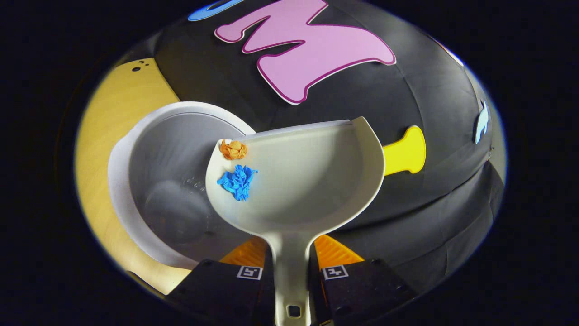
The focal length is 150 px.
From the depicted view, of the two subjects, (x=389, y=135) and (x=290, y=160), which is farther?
(x=389, y=135)

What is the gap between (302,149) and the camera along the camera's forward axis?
0.575 feet

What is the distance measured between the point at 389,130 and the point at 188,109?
1.182 feet

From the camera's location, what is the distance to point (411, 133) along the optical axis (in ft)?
0.756

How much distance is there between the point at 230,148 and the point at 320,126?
0.414 feet

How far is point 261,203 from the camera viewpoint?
159 millimetres

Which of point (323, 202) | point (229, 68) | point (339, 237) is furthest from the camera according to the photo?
point (339, 237)

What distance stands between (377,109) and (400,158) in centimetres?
15.0

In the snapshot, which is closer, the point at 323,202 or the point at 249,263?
the point at 249,263

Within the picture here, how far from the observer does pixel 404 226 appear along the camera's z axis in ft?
1.366

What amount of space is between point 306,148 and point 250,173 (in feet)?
0.252

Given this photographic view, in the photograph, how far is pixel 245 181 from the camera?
17.1cm

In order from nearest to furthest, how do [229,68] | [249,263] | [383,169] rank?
[249,263], [383,169], [229,68]

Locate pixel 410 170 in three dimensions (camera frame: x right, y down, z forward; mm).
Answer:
(322, 10, 288)

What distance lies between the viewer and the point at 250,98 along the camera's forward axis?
28.3cm

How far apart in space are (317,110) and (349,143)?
0.146 m

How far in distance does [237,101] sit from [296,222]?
1.038 ft

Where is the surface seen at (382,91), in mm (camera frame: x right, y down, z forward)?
(185, -170, 205)

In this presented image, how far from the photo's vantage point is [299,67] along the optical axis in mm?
213

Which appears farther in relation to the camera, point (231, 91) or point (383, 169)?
point (231, 91)

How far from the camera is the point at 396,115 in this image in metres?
0.228

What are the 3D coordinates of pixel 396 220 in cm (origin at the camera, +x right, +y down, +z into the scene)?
(44.5, 25.3, 43.9)

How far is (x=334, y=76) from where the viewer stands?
21.3 centimetres
